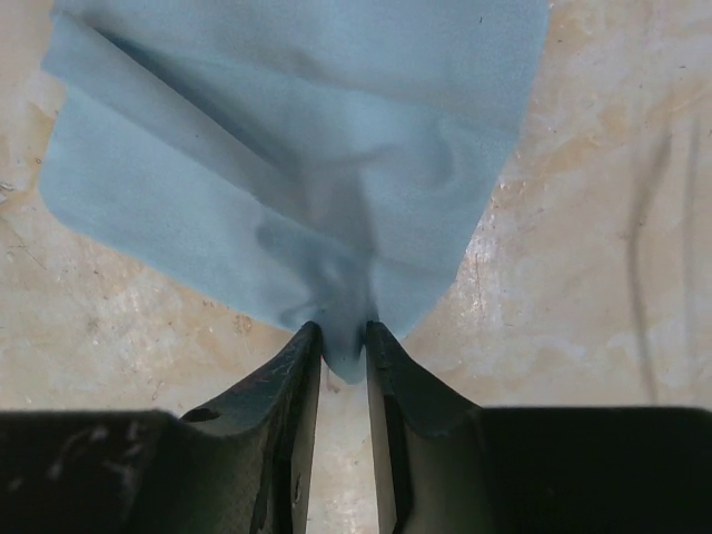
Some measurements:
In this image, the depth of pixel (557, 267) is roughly 14.5 cm.
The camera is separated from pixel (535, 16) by 12.2 cm.
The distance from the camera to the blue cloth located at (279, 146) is 13.2 cm.
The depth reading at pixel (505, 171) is 13.5 cm.
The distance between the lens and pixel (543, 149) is 13.3 cm.
